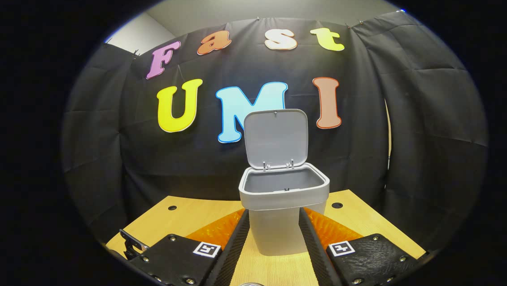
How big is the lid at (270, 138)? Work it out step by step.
True span ≈ 19.2 cm
Edges: (245, 141), (307, 136)
Span in the image = √((307 - 245)² + (141 - 136)²) = 62 px
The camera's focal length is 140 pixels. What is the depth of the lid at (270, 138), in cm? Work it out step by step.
Depth = focal length × true span / span in the image = 140 × 19.2 / 62 = 43.4 cm
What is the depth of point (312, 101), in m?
0.637
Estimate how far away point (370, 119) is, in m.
0.645
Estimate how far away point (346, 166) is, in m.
0.737
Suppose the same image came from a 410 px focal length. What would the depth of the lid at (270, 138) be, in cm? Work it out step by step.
Depth = focal length × true span / span in the image = 410 × 19.2 / 62 = 127.0 cm
